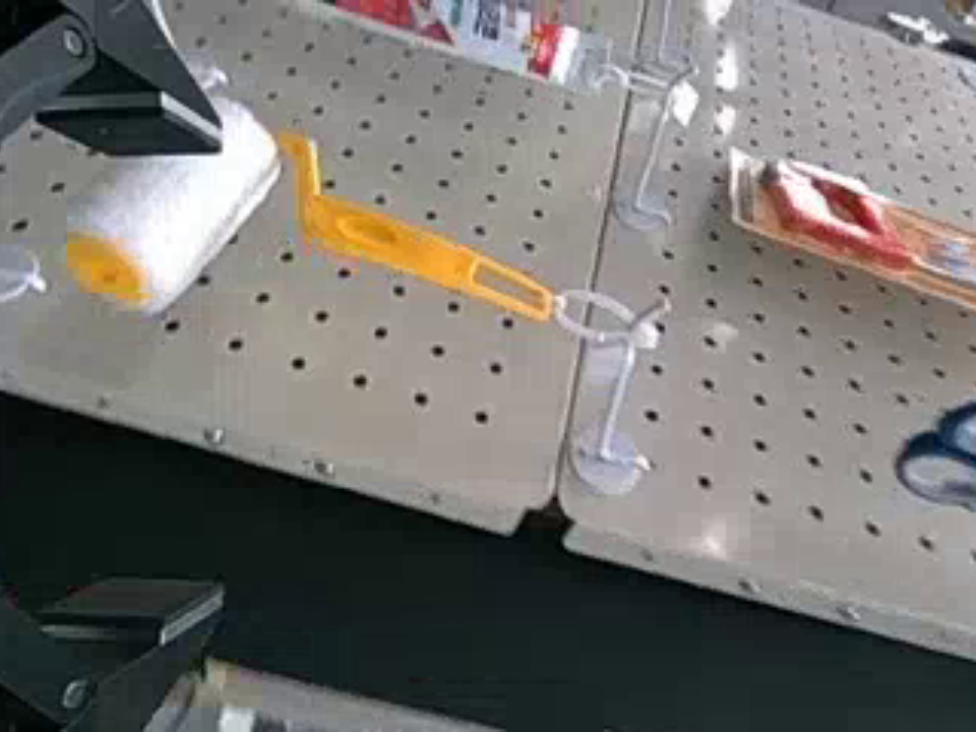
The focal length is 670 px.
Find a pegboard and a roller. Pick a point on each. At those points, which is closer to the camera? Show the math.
Pegboard: pixel (812, 364), depth ≈ 37.5 cm
Roller: pixel (160, 208), depth ≈ 20.6 cm
Comparison: 20.6 < 37.5
Answer: roller
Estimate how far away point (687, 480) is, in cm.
31.6
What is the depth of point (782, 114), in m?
0.527
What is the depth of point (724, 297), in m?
0.390
